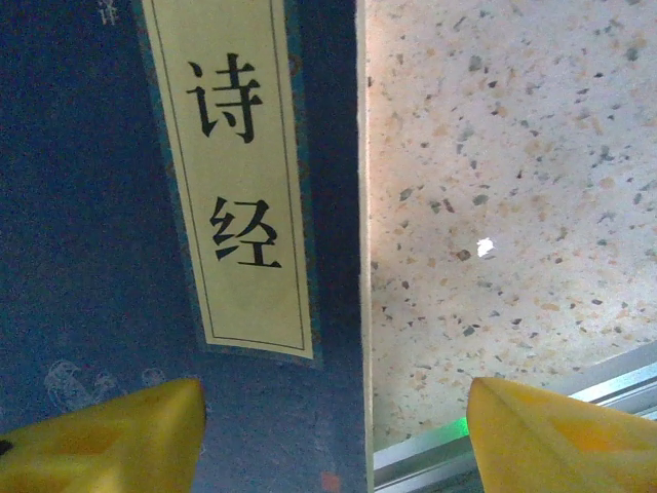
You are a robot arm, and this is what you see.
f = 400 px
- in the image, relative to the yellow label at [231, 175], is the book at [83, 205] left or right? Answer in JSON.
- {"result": "left"}
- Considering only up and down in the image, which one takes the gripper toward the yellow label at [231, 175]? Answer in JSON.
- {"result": "up"}
